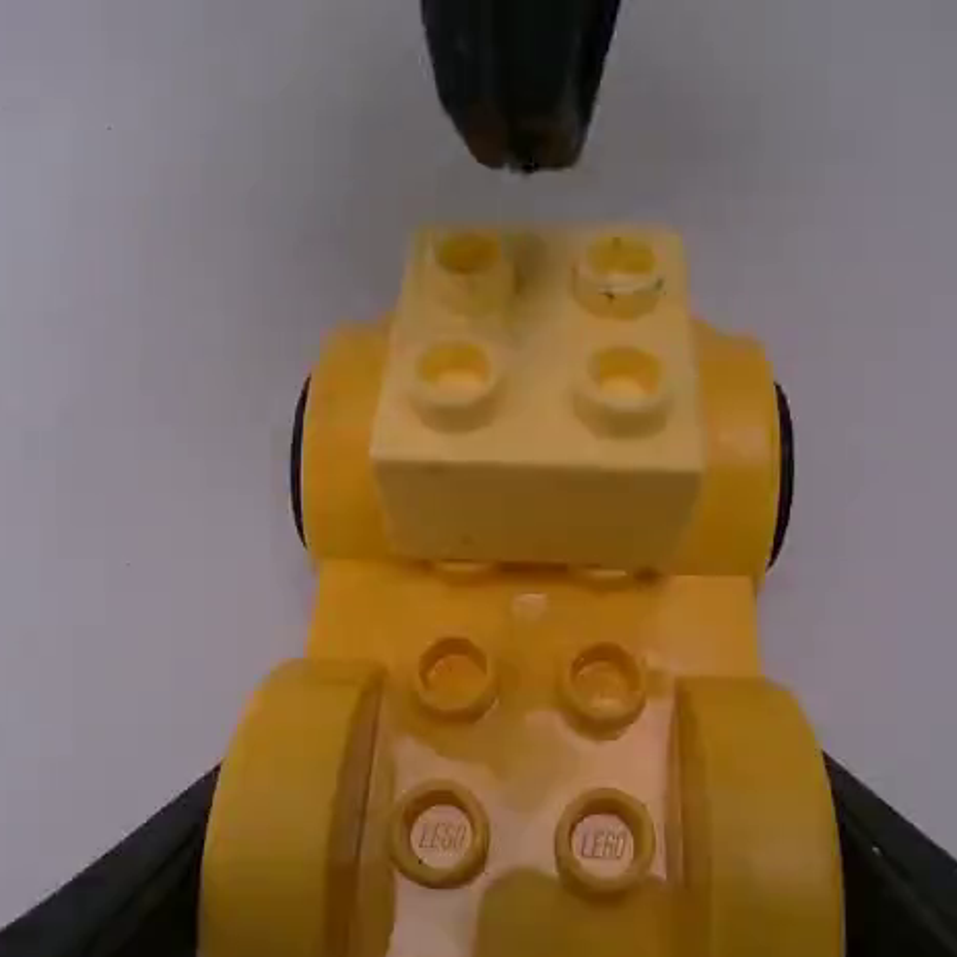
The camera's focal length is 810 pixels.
**Do the fingers need to come up or go down in the wrist cam's view to aim at the paler yellow block at x=535, y=390?**
up

**how far away is the paler yellow block at x=535, y=390 from the camera in this shot
Give it in centimeters. No need to be exact. Digits only.**
8

